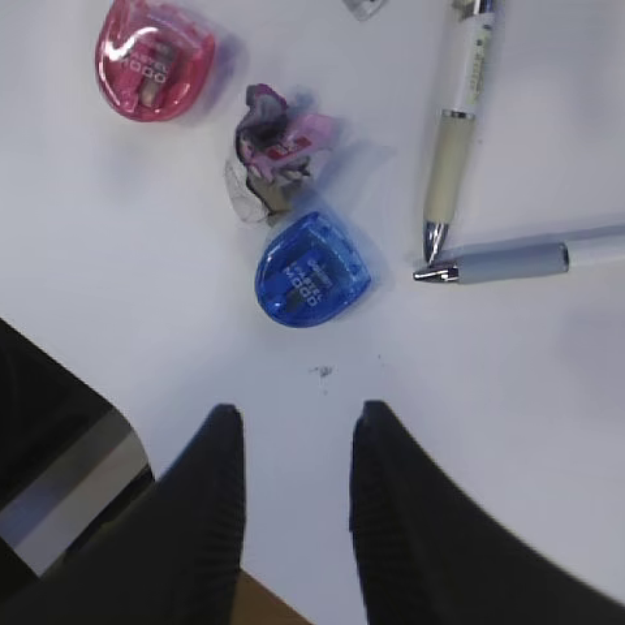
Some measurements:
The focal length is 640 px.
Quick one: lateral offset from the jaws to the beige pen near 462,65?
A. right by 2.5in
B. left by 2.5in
A.
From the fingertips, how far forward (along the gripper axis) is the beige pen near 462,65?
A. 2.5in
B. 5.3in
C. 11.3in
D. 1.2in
B.
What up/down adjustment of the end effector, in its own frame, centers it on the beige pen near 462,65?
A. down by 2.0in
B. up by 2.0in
B.
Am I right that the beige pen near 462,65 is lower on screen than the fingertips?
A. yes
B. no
B.
